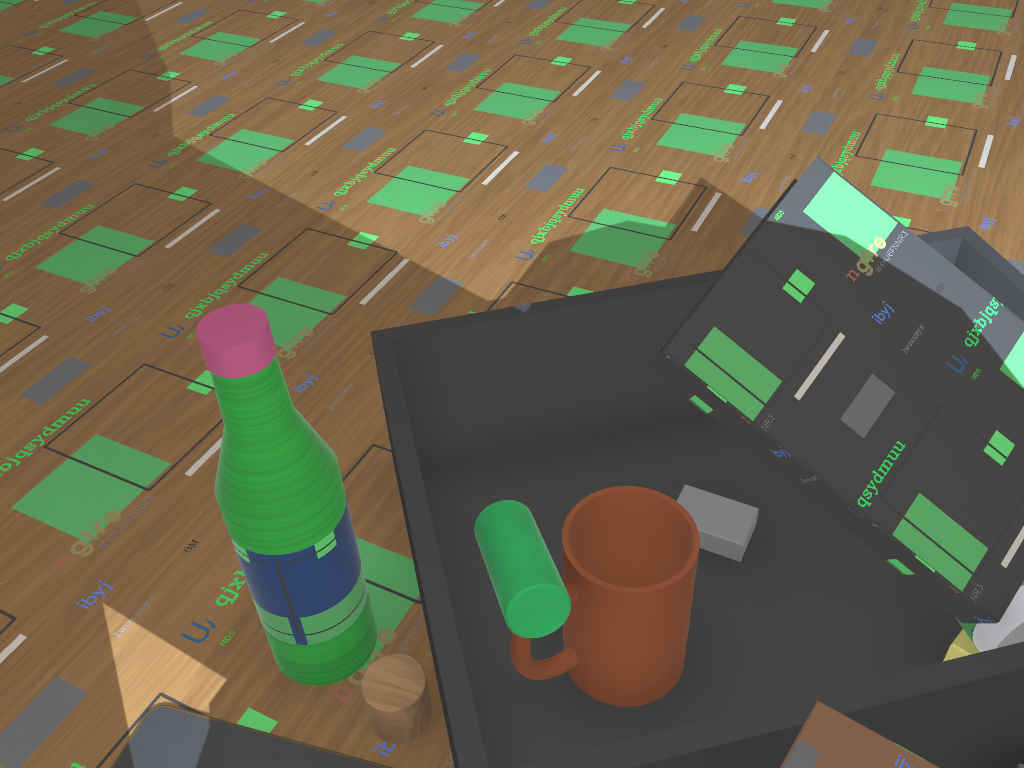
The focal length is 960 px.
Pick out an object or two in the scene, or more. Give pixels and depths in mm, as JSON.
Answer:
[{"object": "cylinder", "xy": [521, 570], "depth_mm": 438}, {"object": "mug", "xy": [620, 623], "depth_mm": 465}]

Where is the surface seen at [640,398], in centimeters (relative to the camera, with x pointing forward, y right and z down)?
(65.4, 8.8, 1.0)

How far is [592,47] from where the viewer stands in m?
1.189

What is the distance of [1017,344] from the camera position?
19.01 inches

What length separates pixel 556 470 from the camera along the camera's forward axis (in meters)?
0.647

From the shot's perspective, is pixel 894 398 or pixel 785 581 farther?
pixel 785 581

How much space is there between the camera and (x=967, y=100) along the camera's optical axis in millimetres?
1038

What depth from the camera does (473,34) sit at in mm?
1237

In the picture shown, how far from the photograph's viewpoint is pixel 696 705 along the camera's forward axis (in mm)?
513

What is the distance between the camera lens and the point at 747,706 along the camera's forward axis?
511 mm

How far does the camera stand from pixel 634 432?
2.202ft

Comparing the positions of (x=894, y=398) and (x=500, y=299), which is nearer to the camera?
(x=894, y=398)

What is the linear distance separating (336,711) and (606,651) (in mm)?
155

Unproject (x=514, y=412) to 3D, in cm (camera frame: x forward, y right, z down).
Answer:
(63.5, 0.2, 1.9)

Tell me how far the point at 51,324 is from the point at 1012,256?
0.813m

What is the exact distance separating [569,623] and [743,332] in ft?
0.571

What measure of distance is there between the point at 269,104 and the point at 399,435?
72.4cm

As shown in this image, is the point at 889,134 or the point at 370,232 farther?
the point at 889,134
